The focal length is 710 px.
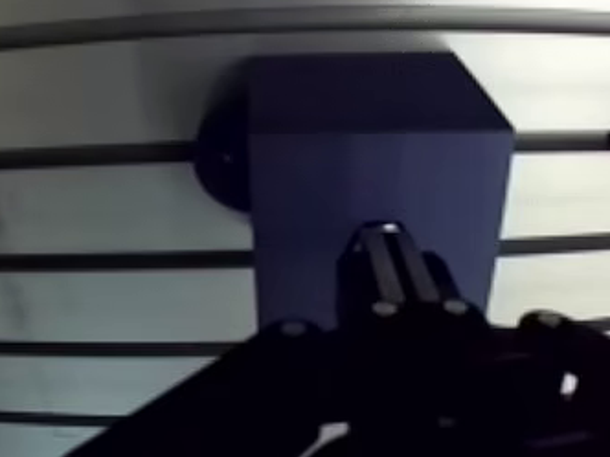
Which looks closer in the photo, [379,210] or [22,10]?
[379,210]

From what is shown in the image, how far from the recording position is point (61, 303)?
11.85 inches

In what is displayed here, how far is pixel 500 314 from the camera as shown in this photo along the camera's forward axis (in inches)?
12.46

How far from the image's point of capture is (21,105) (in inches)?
9.85

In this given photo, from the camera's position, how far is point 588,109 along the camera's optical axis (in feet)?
0.866

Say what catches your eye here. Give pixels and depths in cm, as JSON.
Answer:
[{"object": "round ear", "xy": [219, 156], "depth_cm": 25.2}, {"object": "blue block", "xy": [379, 162], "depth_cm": 19.3}]

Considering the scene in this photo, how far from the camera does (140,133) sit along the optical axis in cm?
25.9

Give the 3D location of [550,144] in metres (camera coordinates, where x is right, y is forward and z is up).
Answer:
(0.102, 0.278, 0.034)

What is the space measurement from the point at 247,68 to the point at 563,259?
164 mm

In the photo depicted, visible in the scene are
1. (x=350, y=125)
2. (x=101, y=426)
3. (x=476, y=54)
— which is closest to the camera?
(x=350, y=125)

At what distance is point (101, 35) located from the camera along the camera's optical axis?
0.244 m

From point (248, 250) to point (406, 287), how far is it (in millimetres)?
155

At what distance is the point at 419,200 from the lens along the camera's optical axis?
0.656ft

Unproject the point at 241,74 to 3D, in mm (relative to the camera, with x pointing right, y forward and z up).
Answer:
(-23, 250, 56)

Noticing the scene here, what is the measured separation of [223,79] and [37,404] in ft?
0.652

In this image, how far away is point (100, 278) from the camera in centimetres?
29.5

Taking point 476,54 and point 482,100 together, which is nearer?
point 482,100

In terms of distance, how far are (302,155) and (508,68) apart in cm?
10.8
